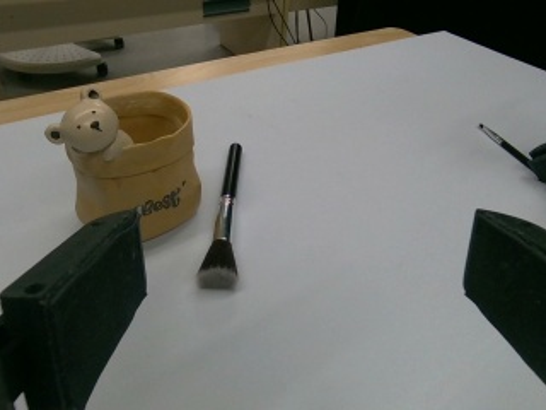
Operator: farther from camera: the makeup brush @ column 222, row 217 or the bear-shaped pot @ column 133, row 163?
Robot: the makeup brush
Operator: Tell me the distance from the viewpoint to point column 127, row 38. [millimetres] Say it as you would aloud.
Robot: two thousand one hundred twenty-two millimetres
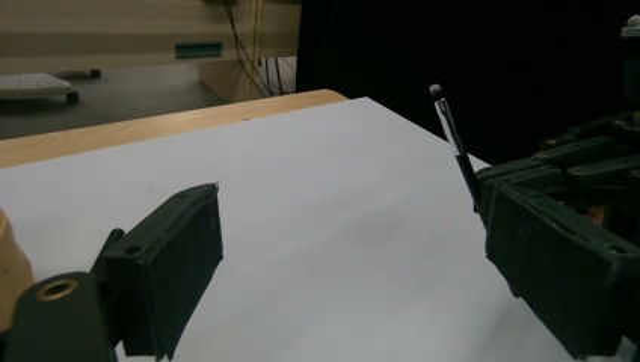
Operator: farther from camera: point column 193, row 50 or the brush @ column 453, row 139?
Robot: point column 193, row 50
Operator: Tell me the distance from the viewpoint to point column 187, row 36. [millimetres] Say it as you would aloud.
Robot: one thousand three hundred eighty millimetres
